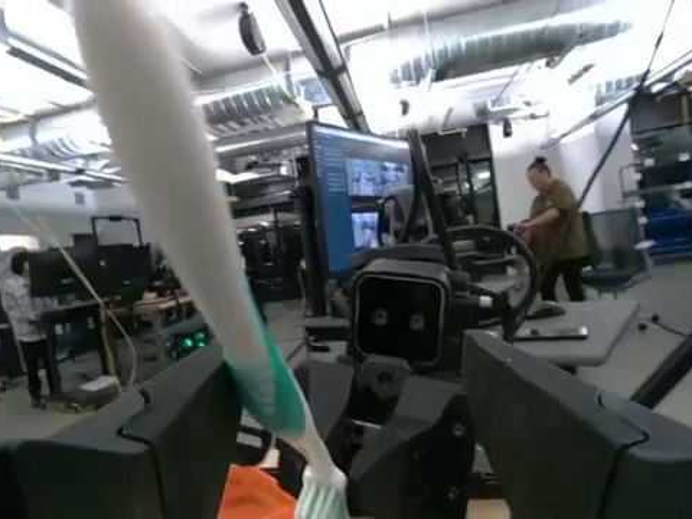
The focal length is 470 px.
The photo places the point at column 338, row 127 at a depth of 132 centimetres.
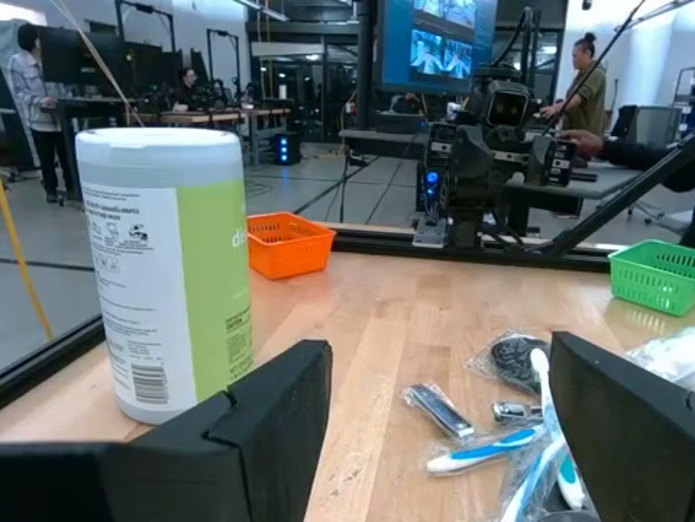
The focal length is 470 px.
The photo places the point at column 361, row 276 at a depth of 68 centimetres.
